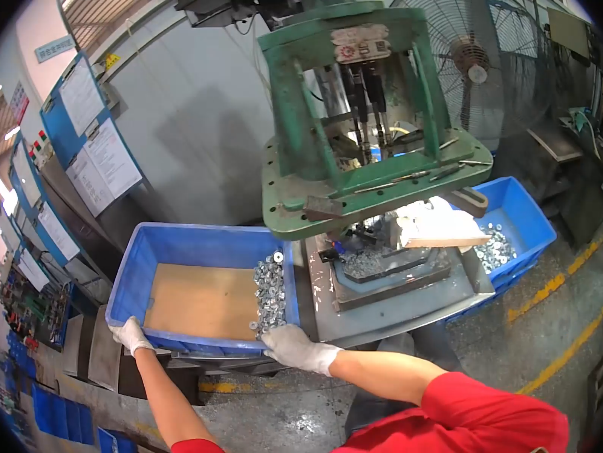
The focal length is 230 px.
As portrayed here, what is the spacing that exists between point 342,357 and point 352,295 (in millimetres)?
156

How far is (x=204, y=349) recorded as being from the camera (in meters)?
0.570

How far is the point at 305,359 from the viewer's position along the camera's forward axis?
40.5 cm

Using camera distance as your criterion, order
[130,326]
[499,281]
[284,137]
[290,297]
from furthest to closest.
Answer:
[499,281] > [290,297] > [130,326] > [284,137]

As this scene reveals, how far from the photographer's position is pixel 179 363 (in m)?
0.899

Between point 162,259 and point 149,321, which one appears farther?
point 162,259

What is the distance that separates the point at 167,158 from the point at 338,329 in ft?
4.564

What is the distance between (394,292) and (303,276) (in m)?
0.252

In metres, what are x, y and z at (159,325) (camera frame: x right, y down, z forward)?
(-0.508, 0.351, 0.658)

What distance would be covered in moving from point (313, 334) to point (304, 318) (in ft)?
0.154

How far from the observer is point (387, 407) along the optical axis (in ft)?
1.369

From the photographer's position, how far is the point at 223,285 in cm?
84.1

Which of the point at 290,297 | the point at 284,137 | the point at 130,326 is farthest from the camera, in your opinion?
the point at 290,297

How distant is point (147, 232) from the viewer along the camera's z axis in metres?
0.661

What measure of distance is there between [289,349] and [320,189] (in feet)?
1.065

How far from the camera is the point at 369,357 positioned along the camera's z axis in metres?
0.358

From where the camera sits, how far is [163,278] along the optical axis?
2.418ft

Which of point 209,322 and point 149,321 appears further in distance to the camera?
point 209,322

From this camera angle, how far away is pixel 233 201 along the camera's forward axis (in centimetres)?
163.6

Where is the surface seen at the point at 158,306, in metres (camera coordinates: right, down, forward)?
(-0.512, 0.283, 0.679)

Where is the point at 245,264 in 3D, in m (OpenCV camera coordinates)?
(-0.208, 0.140, 0.833)

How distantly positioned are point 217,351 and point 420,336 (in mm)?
616
